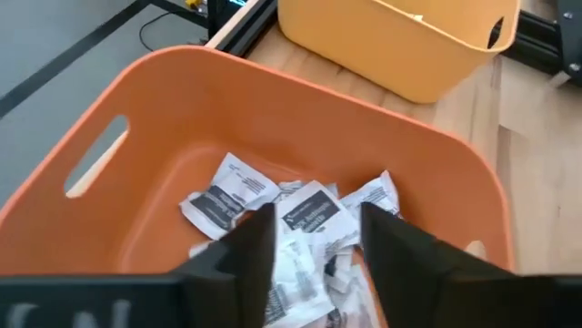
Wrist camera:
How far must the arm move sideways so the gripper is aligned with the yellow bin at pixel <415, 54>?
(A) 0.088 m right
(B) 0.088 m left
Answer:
A
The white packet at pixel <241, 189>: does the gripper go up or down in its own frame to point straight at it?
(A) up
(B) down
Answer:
B
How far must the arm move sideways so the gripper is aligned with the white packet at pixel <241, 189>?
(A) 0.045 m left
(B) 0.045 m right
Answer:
A
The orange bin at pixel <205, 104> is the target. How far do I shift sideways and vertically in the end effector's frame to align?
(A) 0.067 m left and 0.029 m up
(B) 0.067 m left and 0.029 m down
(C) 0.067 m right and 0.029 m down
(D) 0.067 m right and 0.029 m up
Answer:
A
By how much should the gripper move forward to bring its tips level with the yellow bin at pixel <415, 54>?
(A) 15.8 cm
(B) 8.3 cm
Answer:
A
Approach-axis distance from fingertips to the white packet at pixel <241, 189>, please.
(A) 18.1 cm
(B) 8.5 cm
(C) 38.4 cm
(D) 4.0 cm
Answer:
B
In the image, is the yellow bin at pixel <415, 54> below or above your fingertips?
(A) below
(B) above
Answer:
B
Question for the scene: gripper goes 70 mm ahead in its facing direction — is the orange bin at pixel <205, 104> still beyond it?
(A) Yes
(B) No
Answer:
A
